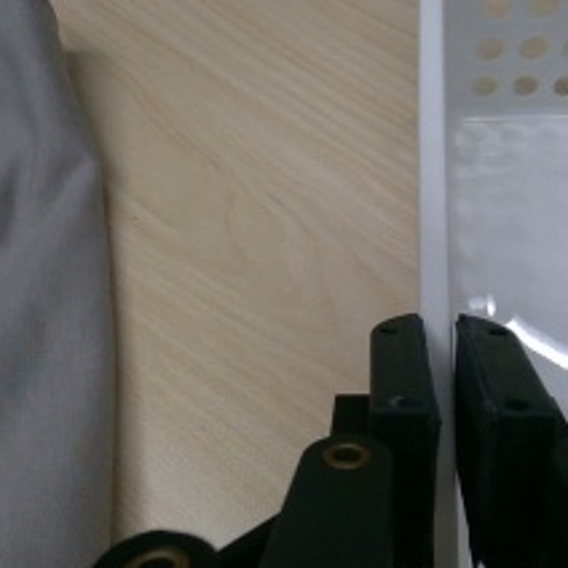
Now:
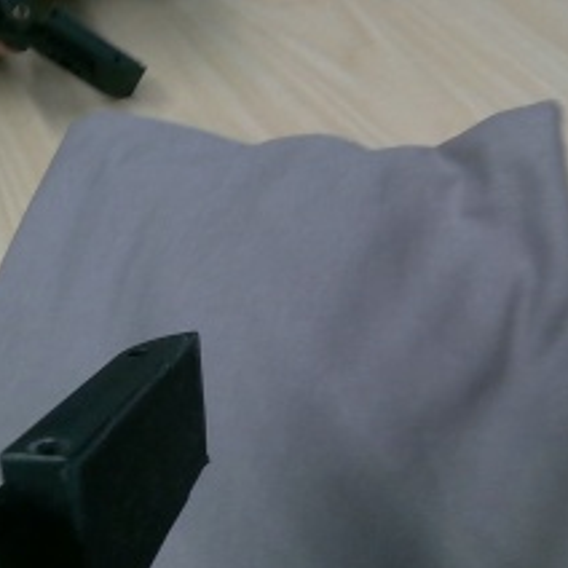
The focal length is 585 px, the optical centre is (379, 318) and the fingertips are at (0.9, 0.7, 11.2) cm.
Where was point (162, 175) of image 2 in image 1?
out of view
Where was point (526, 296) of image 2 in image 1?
[27, 167]
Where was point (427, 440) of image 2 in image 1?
out of view
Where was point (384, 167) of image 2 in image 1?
out of view
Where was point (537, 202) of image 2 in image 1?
[19, 77]
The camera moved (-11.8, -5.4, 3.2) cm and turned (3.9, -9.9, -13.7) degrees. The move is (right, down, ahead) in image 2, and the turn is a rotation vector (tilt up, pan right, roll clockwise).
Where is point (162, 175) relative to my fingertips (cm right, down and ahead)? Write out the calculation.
In image 1: out of view, so can't triangulate
Depth by eye ≈ 21.1 cm
Right of the camera = (x - centre x) * depth / focal length = (162 - 379) * 21.1 / 585 = -7.8 cm
Down from the camera = (y - centre y) * depth / focal length = (175 - 318) * 21.1 / 585 = -5.2 cm
From the fingertips = (right, down, depth) - fingertips = (-7.8, -5.2, 21.1) - (0.9, 0.7, 11.2) = (-8.7, -5.9, 9.9) cm
Is that point where the fingertips would close? no
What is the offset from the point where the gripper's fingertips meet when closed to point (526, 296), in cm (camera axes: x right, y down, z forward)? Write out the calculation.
In image 1: (27, 167)
Lens distortion: small
Corrected for the turn = (27, 167) rotated by (-3.9, 9.9, 13.7) degrees = (193, 158)
Parallax in x = 193 - 526 = -333 px
Pixels from centre = 193 - 379 = -186 px
Depth = (focal length * move right - pixels from centre * move ahead) / parallax = (585 * (-11.8) - (-186) * 3.2) / (-333) = (-6903 - (-595.2)) / (-333) = -6307.8 / (-333) = 18.9 cm
Right of the camera = (x - centre x) * depth / focal length = (526 - 379) * 18.9 / 585 = 4.7 cm
Down from the camera = (y - centre y) * depth / focal length = (296 - 318) * 18.9 / 585 = -0.7 cm
From the fingertips = (right, down, depth) - fingertips = (4.7, -0.7, 18.9) - (0.9, 0.7, 11.2) = (3.8, -1.4, 7.7) cm
Is that point where the fingertips would close? no
